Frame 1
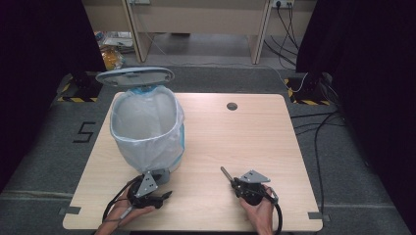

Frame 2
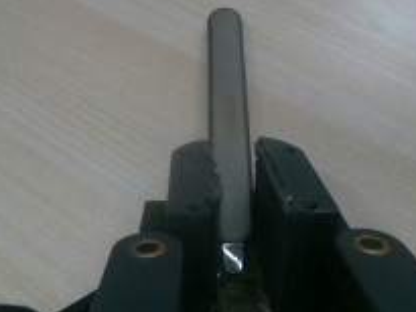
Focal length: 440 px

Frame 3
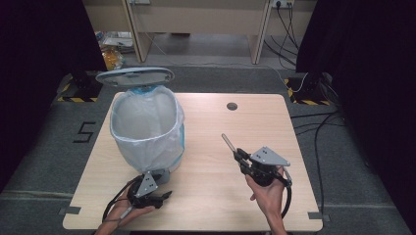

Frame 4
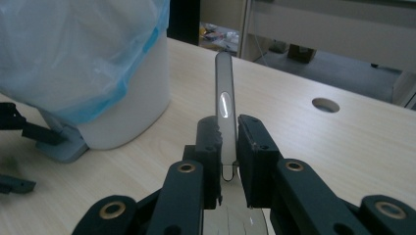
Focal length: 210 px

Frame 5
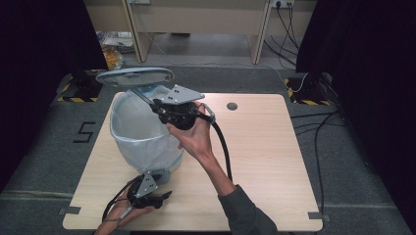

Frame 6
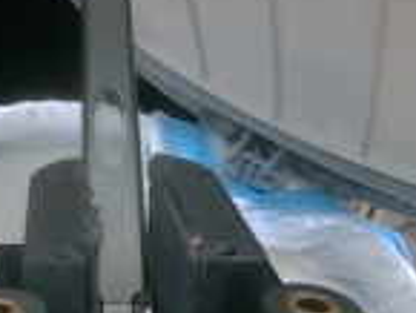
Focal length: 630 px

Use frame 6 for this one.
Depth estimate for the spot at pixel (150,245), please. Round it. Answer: 9 centimeters
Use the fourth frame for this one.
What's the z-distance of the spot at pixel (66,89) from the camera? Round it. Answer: 21 centimeters
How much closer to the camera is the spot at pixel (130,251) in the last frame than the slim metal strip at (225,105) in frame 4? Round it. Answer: 2 centimeters
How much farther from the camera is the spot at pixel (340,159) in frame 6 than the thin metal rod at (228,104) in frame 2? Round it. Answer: 11 centimeters
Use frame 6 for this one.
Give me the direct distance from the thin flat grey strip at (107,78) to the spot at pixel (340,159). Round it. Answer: 13 centimeters
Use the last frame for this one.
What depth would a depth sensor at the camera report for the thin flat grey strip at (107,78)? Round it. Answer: 11 centimeters
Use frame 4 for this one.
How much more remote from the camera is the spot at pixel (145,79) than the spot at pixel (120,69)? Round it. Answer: 5 centimeters
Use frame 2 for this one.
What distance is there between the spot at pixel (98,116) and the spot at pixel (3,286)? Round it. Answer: 5 centimeters
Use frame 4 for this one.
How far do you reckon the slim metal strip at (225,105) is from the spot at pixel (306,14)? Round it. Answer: 153 centimeters
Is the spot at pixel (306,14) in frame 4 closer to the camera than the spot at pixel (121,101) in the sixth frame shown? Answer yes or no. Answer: no
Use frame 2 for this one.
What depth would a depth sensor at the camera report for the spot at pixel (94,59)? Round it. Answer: 15 centimeters
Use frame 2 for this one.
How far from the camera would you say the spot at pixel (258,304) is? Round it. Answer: 9 centimeters
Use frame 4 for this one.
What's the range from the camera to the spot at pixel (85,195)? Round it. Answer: 25 centimeters
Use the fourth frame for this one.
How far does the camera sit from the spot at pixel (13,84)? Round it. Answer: 21 centimeters
